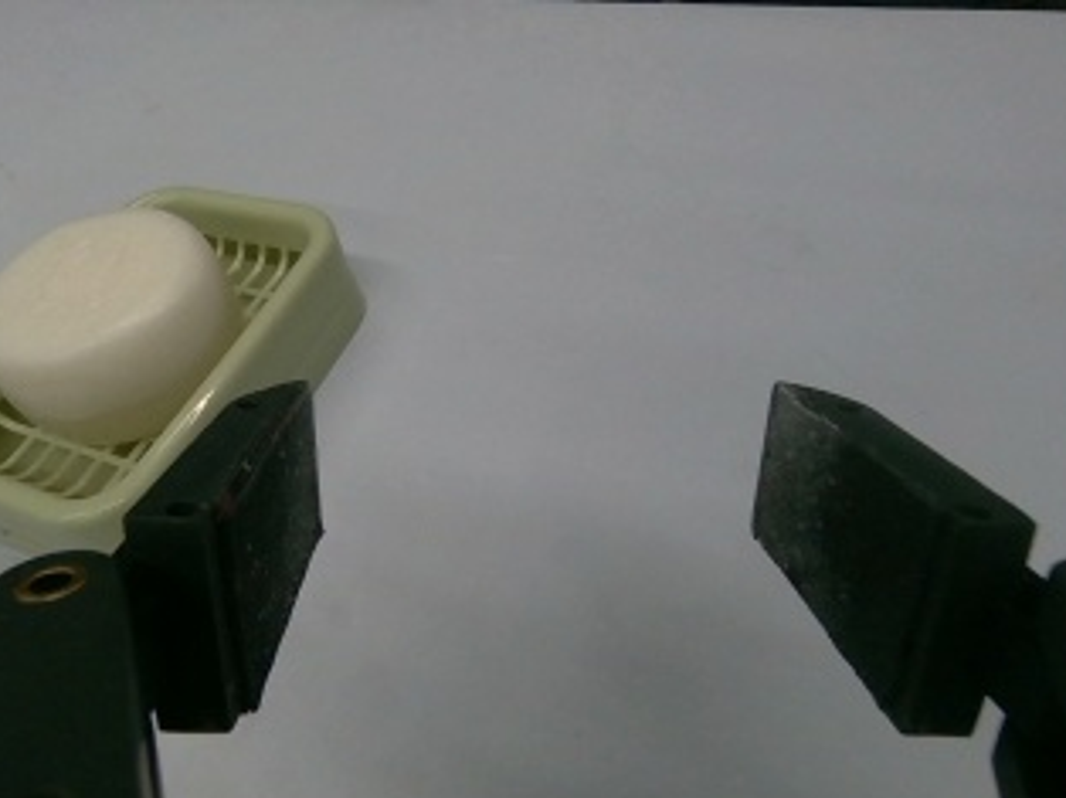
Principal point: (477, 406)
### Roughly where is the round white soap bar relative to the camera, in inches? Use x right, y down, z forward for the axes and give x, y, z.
-3.6, -0.8, 7.2

